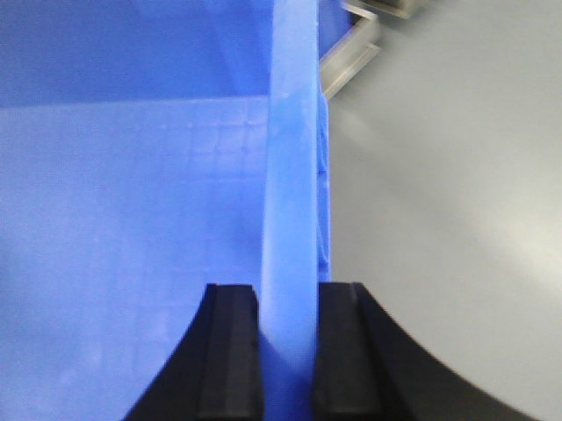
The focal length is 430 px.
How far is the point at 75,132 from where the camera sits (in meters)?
0.339

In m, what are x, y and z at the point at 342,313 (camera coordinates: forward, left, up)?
(0.096, -0.014, -0.026)

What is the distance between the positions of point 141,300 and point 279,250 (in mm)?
210

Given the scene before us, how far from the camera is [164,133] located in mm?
323

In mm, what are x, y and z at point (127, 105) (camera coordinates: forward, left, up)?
(324, 113, 69)

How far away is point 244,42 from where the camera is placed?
266 millimetres

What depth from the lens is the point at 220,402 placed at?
7.2cm

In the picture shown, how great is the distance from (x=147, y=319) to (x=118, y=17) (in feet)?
0.637

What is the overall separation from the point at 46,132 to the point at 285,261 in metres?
0.307

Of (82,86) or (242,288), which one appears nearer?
(242,288)

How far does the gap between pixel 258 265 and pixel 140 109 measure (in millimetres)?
148

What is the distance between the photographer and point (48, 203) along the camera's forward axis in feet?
1.057

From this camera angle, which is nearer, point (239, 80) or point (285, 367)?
point (285, 367)

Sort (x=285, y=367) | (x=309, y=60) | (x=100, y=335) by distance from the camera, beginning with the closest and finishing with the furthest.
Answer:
(x=285, y=367)
(x=309, y=60)
(x=100, y=335)

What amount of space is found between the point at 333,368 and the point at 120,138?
29.4 cm

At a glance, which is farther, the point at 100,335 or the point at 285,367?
the point at 100,335

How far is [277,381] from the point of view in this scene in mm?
94

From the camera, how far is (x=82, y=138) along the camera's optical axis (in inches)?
13.28

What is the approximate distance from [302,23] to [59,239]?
9.73 inches

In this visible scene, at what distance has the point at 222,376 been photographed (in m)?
0.077

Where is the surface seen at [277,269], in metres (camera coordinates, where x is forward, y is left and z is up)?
(0.106, 0.001, -0.018)

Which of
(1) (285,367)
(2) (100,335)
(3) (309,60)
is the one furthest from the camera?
(2) (100,335)

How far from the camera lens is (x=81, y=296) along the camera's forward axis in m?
0.292
